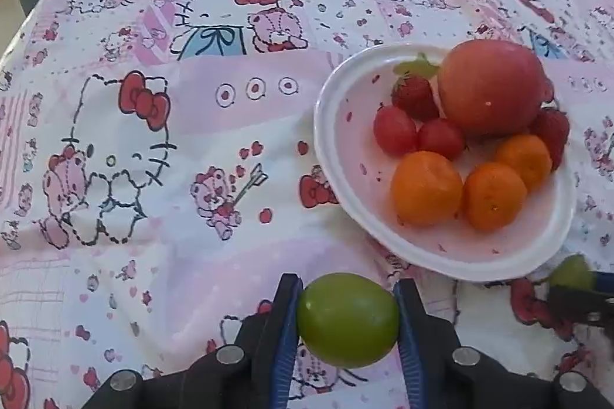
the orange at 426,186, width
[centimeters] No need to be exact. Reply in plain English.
The real-world width of the orange at 426,186 is close to 4 centimeters.
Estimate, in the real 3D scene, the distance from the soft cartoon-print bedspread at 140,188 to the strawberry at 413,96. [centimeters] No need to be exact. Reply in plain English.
The distance separating the soft cartoon-print bedspread at 140,188 and the strawberry at 413,96 is roughly 20 centimeters.
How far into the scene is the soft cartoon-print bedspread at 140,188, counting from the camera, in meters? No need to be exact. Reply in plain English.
Along the camera's viewing axis, the soft cartoon-print bedspread at 140,188 is 0.20 meters out.
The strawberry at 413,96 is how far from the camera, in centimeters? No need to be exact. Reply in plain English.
The camera is separated from the strawberry at 413,96 by 25 centimeters.
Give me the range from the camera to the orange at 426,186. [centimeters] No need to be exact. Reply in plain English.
The orange at 426,186 appears at a camera distance of 20 centimeters.
